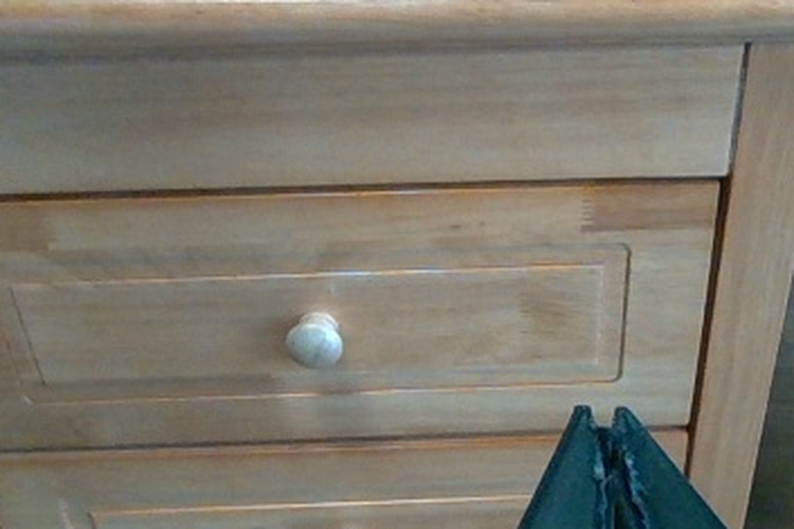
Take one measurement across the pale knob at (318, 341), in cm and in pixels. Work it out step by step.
Actual span ≈ 2.6 cm
Edges: (286, 341), (343, 341)
Apparent span = 343 - 286 = 57 px
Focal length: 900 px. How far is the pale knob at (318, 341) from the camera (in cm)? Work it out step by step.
Depth = focal length * actual span / apparent span = 900 * 2.6 / 57 = 41.1 cm
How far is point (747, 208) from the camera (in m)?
0.41
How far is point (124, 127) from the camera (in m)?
0.37
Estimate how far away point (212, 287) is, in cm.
41.7
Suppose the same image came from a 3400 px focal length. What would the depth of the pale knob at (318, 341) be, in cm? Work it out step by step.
Depth = focal length * actual span / apparent span = 3400 * 2.6 / 57 = 155.1 cm
